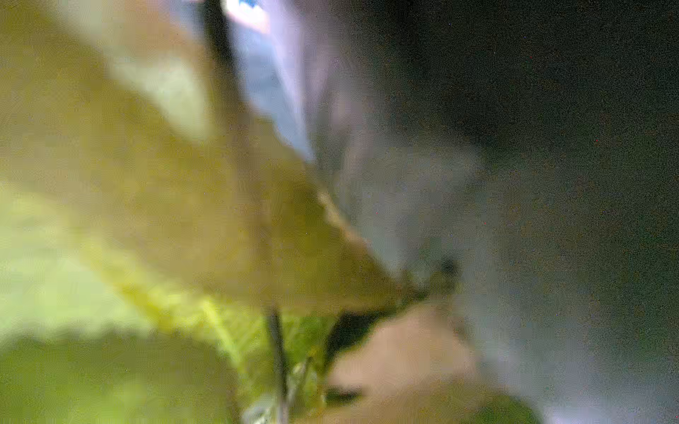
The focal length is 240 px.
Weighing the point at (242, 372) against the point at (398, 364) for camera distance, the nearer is the point at (398, 364).
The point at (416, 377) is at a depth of seven centimetres.
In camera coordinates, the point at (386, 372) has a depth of eight centimetres.
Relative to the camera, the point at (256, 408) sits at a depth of seven centimetres.
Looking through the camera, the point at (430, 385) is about seven centimetres away.
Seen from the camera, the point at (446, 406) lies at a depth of seven centimetres.
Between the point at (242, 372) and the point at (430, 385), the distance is eight centimetres.
